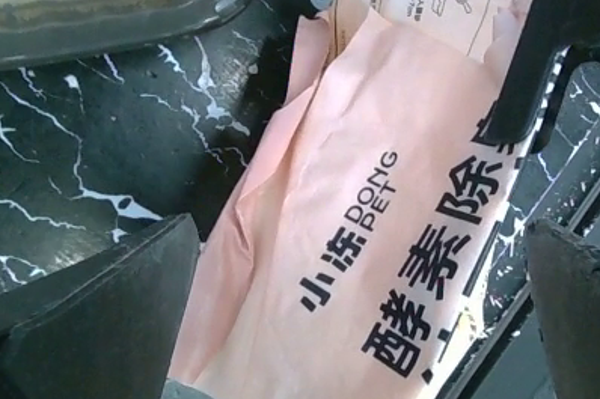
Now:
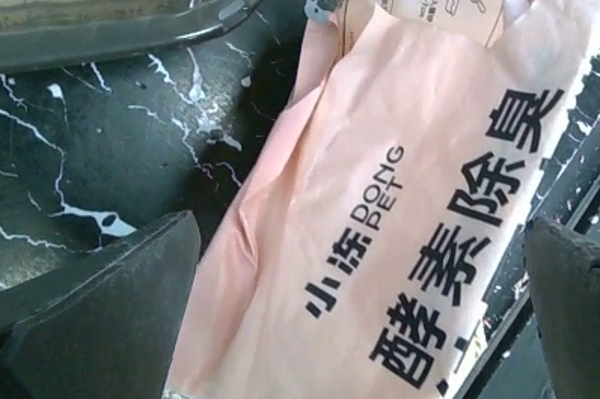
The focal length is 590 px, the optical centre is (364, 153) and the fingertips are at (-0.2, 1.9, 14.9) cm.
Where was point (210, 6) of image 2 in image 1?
out of view
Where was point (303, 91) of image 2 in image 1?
[297, 89]
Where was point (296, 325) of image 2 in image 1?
[292, 318]
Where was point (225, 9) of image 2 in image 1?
[222, 1]
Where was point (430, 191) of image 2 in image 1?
[421, 195]
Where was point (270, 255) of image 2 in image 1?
[266, 250]
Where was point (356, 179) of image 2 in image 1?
[350, 181]
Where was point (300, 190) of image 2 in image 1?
[294, 188]
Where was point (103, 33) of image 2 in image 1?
[106, 28]
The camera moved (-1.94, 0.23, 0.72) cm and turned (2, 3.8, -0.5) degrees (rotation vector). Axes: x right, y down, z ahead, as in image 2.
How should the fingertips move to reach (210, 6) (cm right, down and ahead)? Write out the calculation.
In image 1: out of view, so can't triangulate
Depth by eye ≈ 22.4 cm
Right of the camera = (x - centre x) × depth / focal length = (210 - 364) × 22.4 / 590 = -5.8 cm
Down from the camera = (y - centre y) × depth / focal length = (6 - 153) × 22.4 / 590 = -5.6 cm
Offset = (right, down, depth) - fingertips = (-5.8, -5.6, 22.4) - (-0.2, 1.9, 14.9) = (-5.6, -7.5, 7.5) cm
Would the fingertips close on that exact spot? no
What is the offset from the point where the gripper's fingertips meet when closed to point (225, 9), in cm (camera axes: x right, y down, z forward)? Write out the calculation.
In image 1: (222, 1)
Lens distortion: small
Corrected for the turn = (222, 1) rotated by (-2, -3.8, 0.5) degrees = (183, 19)
Disparity in x = 183 - 225 = -42 px
Pixels from centre = 183 - 364 = -181 px
Depth = (focal length × move right - pixels from centre × move ahead) / disparity = (590 × (-1.94) - (-181) × 0.72) / (-42) = (-1144.6 - (-130.32)) / (-42) = -1014.28 / (-42) = 24.1 cm
Right of the camera = (x - centre x) × depth / focal length = (225 - 364) × 24.1 / 590 = -5.7 cm
Down from the camera = (y - centre y) × depth / focal length = (9 - 153) × 24.1 / 590 = -5.9 cm
Offset = (right, down, depth) - fingertips = (-5.7, -5.9, 24.1) - (-0.2, 1.9, 14.9) = (-5.5, -7.8, 9.2) cm
Would the fingertips close on that exact spot? no
